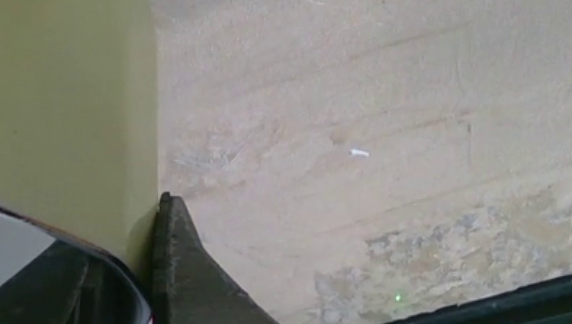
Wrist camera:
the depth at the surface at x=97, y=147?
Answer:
11.1 centimetres
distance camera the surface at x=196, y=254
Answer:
10.2 centimetres
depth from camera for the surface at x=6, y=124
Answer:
9.7 centimetres
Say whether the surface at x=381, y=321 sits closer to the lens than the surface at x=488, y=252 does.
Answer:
No
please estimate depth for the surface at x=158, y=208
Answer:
12.4 centimetres
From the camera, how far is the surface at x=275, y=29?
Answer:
20.7 centimetres
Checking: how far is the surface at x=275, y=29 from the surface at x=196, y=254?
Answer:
12.2 centimetres
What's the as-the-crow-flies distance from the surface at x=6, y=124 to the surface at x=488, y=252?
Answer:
27.0 centimetres
